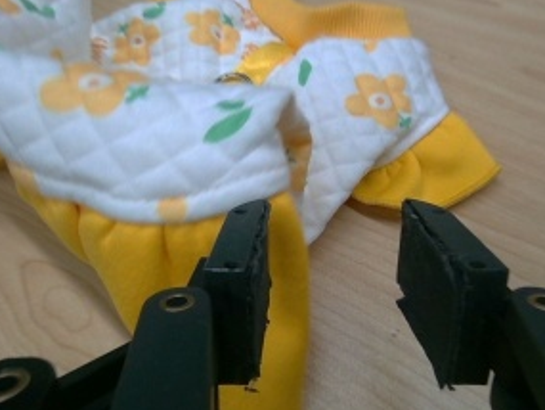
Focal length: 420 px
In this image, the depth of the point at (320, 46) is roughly 18.0 cm.
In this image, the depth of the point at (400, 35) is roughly 18.6 cm.
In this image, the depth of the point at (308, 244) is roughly 16.1 cm.
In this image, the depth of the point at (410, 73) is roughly 17.7 cm.
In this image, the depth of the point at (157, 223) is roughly 11.5 cm.
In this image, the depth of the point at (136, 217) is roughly 11.6 cm.
